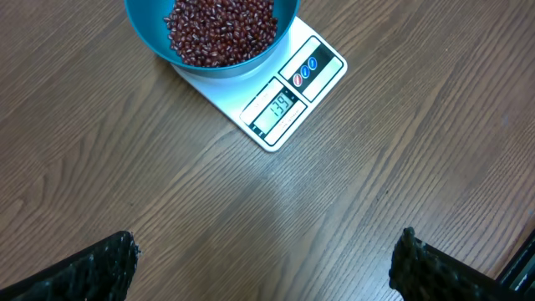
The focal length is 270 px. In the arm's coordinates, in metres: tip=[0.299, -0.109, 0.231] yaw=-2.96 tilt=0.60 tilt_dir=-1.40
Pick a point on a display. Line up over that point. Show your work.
Display: at (281, 104)
Where the gripper would land: (265, 207)
Gap right in the picture ≈ 0.018 m
Gap up in the picture ≈ 0.125 m
Picture right, in the arm's axes = (cos(yaw), sin(yaw)) = (cos(-2.96), sin(-2.96)) = (-0.984, -0.181)
Picture up, in the arm's axes = (-sin(yaw), cos(yaw)) = (0.181, -0.984)
Move = gap right · picture right + gap up · picture up = 0.018 · (-0.984, -0.181) + 0.125 · (0.181, -0.984) = (0.005, -0.126) m
New position = tip + move = (0.299, -0.109) + (0.005, -0.126) = (0.304, -0.235) m
Length of the move = √(0.005² + (-0.126)²) = 0.126 m
Already lined up (within 0.02 m)? 0.126 ≥ 0.02, so no
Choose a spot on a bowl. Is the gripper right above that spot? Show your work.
Bowl: at (142, 20)
Where the gripper would land: (265, 207)
Gap right in the picture ≈ -0.124 m
Gap up in the picture ≈ 0.185 m
Picture right, in the arm's axes = (cos(yaw), sin(yaw)) = (cos(-2.96), sin(-2.96)) = (-0.984, -0.181)
Picture up, in the arm's axes = (-sin(yaw), cos(yaw)) = (0.181, -0.984)
Move = gap right · picture right + gap up · picture up = -0.124 · (-0.984, -0.181) + 0.185 · (0.181, -0.984) = (0.156, -0.160) m
New position = tip + move = (0.299, -0.109) + (0.156, -0.160) = (0.455, -0.269) m
Length of the move = √(0.156² + (-0.160)²) = 0.223 m
Lined up (within 0.02 m)? 0.223 ≥ 0.02, so no
